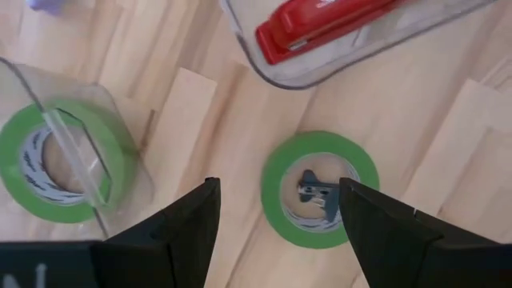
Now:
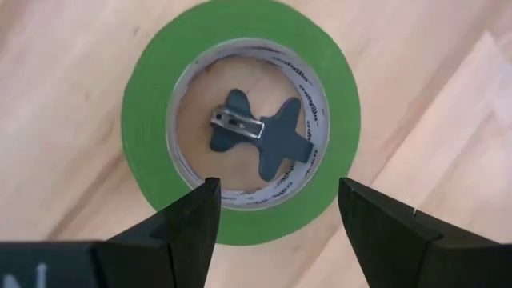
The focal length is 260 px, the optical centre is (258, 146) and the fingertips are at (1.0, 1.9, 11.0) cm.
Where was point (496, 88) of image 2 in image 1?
[487, 114]
